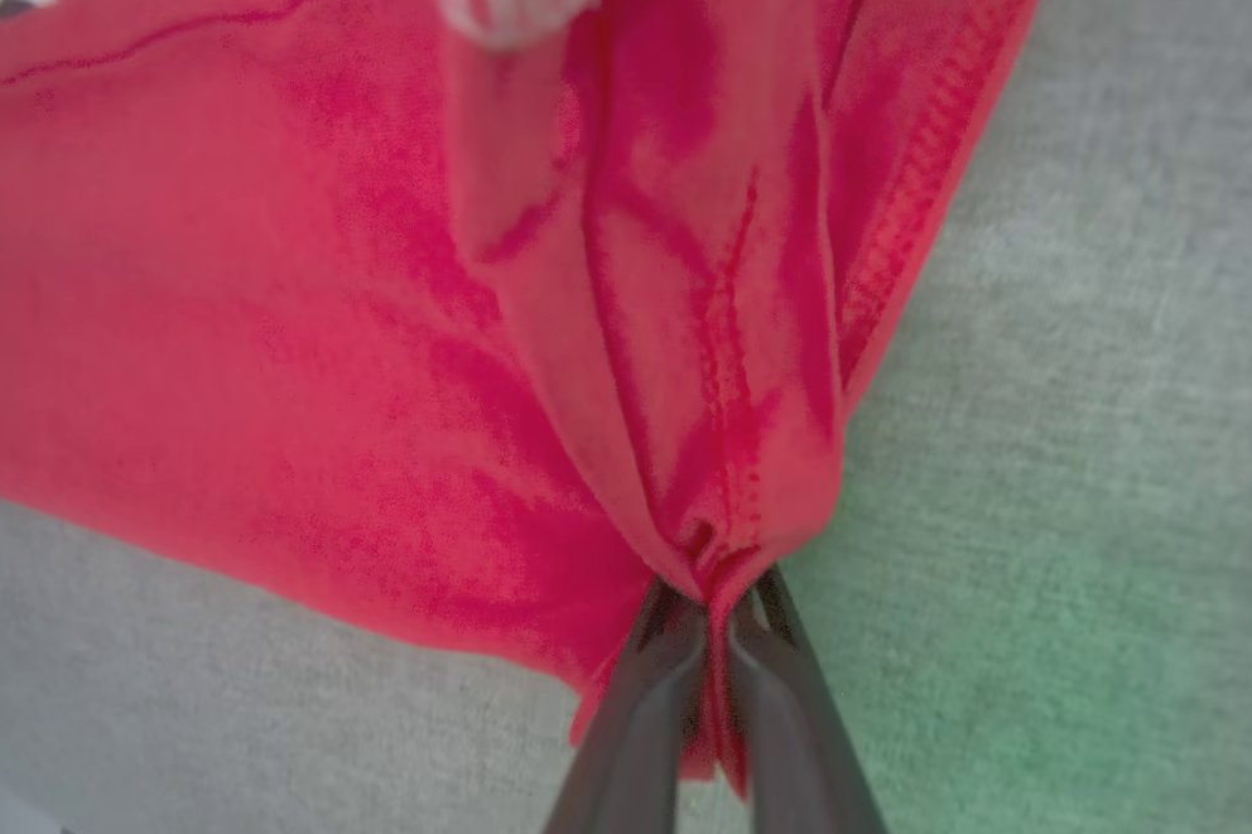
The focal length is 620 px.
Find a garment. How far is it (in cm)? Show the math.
Location: (394, 312)
Endpoints: (463, 39), (463, 647)
Size in the image = 647 - 39 = 608 px
Actual size: about 9.3 cm
Distance from the camera = focal length * actual size / size in the image = 620 * 9.3 / 608 = 9.5 cm
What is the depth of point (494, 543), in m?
0.103
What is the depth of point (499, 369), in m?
0.097
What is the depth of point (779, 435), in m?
0.084
